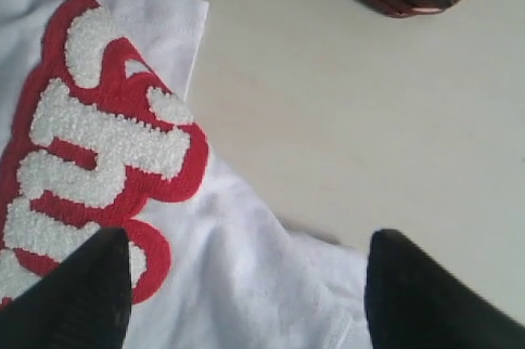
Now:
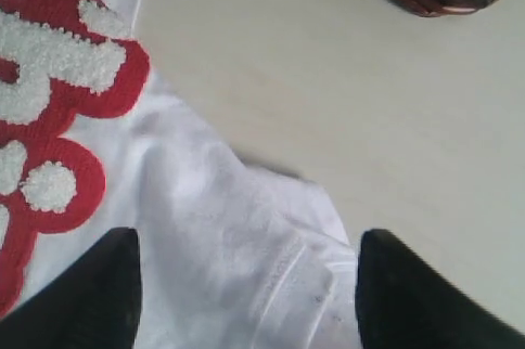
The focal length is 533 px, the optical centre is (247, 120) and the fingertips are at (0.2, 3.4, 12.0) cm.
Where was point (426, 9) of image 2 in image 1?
[398, 10]
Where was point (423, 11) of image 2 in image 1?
[395, 12]
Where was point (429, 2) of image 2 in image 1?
[399, 4]
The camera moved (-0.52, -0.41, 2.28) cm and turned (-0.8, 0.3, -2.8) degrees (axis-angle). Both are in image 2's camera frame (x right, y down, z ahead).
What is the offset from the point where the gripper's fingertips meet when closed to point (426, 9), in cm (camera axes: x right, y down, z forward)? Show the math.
Same point in image 1: (398, 10)
Lens distortion: small
Corrected for the turn = (398, 10) rotated by (0.8, -0.3, 2.8) degrees = (401, 10)
Disparity in x = 401 - 426 = -25 px
Pixels from centre = 401 - 247 = 154 px
Depth = (focal length * move right - pixels from centre * move ahead) / disparity = (533 * (-0.52) - 154 * 2.28) / (-25) = (-277.16 - 351.12) / (-25) = -628.28 / (-25) = 25.1 cm
Right of the camera = (x - centre x) * depth / focal length = (426 - 247) * 25.1 / 533 = 8.4 cm
Down from the camera = (y - centre y) * depth / focal length = (9 - 120) * 25.1 / 533 = -5.2 cm
From the fingertips = (right, down, depth) - fingertips = (8.4, -5.2, 25.1) - (0.2, 3.4, 12.0) = (8.2, -8.6, 13.1) cm
Between the fingers? no
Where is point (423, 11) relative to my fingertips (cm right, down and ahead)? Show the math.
Same point in image 1: (395, 12)
Lens distortion: small
Corrected for the turn = (395, 12) rotated by (0.8, -0.3, 2.8) degrees = (398, 12)
Disparity in x = 398 - 423 = -25 px
Pixels from centre = 398 - 247 = 151 px
Depth = (focal length * move right - pixels from centre * move ahead) / disparity = (533 * (-0.52) - 151 * 2.28) / (-25) = (-277.16 - 344.28) / (-25) = -621.44 / (-25) = 24.9 cm
Right of the camera = (x - centre x) * depth / focal length = (423 - 247) * 24.9 / 533 = 8.2 cm
Down from the camera = (y - centre y) * depth / focal length = (11 - 120) * 24.9 / 533 = -5.1 cm
From the fingertips = (right, down, depth) - fingertips = (8.2, -5.1, 24.9) - (0.2, 3.4, 12.0) = (8.0, -8.5, 12.9) cm
Between the fingers? no
